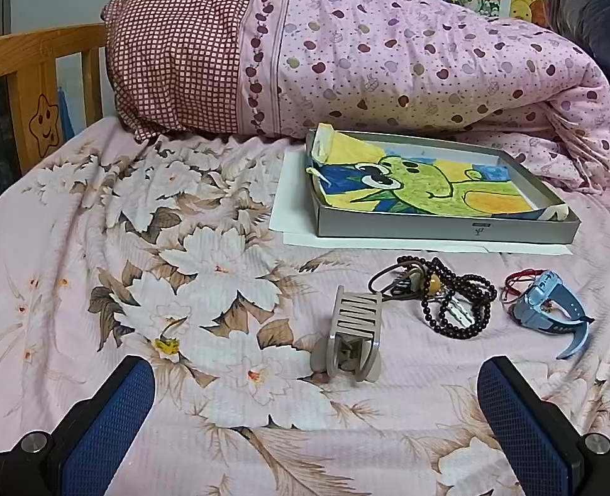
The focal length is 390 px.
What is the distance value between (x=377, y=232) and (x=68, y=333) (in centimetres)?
31.0

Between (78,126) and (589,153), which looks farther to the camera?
(78,126)

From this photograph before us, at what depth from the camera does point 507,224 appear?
0.400 m

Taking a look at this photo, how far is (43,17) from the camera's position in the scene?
0.963 meters

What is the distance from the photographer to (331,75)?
53.7cm

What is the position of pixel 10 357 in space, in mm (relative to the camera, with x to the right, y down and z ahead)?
(-219, 81, 217)

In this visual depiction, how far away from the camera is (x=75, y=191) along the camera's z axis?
384 millimetres

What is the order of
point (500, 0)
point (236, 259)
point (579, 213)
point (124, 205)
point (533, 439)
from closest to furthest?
point (533, 439) → point (236, 259) → point (124, 205) → point (579, 213) → point (500, 0)

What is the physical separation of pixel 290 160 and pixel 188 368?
1.319 feet

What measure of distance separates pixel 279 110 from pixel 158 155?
201mm

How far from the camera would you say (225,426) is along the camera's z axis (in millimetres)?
204

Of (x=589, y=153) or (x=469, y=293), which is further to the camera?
(x=589, y=153)

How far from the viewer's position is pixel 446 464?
0.191 m

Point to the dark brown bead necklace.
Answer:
(443, 295)

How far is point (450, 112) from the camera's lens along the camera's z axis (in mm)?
556

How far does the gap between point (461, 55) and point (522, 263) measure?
13.52 inches

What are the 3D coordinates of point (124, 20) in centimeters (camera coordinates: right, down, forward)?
(-31.4, -39.2, 53.0)

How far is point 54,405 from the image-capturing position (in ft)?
0.644
